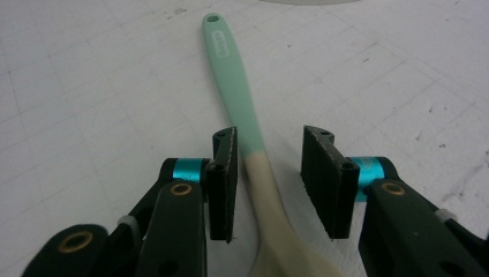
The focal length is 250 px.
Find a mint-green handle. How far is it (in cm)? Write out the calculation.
Position in the image: (223, 53)
Edge pixels: (217, 88), (246, 79)
Size in pixels = sqrt((246 - 217)**2 + (88 - 79)**2) = 30 px
Actual size ~ 1.7 cm
Distance from the camera = focal length * actual size / size in pixels = 250 * 1.7 / 30 = 14.2 cm
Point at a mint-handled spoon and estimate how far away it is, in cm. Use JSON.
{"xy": [287, 259], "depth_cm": 8.9}
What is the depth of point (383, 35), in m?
0.155
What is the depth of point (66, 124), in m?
0.131
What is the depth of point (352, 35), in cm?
15.6
